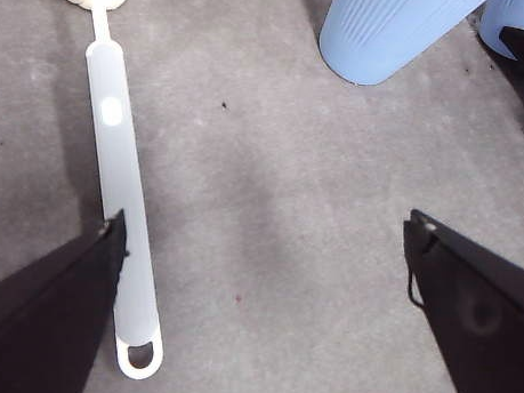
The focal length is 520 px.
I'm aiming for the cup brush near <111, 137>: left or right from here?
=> left
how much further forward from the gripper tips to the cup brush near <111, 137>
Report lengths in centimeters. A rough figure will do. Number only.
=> 12
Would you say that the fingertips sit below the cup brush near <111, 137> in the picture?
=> yes
